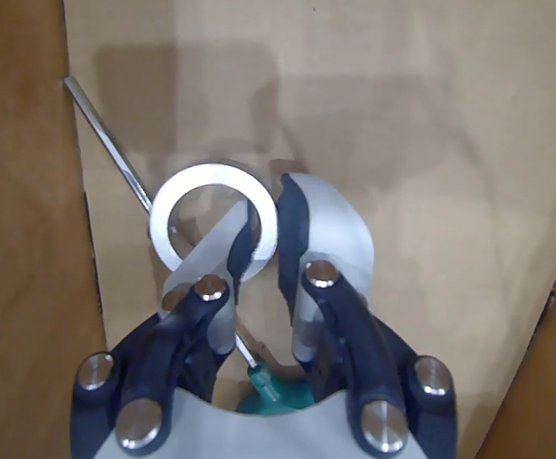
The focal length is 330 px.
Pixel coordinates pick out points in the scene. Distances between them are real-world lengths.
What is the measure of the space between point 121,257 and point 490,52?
17.3 cm

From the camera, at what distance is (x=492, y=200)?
133 mm

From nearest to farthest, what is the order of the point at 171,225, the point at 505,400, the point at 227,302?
the point at 227,302, the point at 171,225, the point at 505,400

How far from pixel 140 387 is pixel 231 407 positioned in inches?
5.37

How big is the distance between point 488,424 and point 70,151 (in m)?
0.258

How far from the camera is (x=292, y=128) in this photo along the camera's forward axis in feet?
0.402

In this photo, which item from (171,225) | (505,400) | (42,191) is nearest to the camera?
(42,191)

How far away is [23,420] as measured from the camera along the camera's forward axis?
4.46 inches

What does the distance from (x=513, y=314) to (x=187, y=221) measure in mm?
162

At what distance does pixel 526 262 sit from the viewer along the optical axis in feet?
0.476

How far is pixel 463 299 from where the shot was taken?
15.4 centimetres

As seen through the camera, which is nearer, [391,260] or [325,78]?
[325,78]

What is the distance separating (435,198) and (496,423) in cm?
14.7

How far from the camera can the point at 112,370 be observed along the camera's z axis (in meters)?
0.072

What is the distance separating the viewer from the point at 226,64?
4.46 inches

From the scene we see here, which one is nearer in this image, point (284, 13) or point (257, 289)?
point (284, 13)

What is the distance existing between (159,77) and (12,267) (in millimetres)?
82

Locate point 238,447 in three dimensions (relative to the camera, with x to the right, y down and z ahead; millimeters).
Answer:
(-7, 38, 58)

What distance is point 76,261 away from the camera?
0.138 meters

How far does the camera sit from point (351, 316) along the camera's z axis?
0.080 meters

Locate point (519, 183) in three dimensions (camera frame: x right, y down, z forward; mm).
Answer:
(101, -19, 130)

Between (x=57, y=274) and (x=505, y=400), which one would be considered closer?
(x=57, y=274)

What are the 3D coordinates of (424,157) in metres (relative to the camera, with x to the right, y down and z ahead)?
(0.058, -0.029, 0.127)
